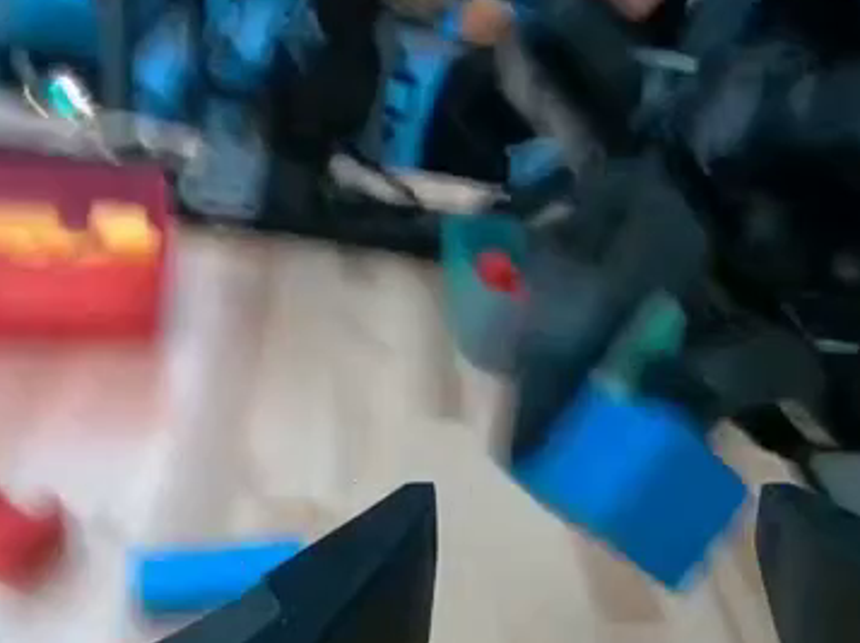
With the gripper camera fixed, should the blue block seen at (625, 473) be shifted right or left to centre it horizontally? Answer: left
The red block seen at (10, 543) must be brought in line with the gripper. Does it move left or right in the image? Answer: right
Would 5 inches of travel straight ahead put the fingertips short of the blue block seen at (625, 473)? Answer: Nope.
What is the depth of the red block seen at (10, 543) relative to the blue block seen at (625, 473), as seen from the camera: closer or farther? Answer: farther
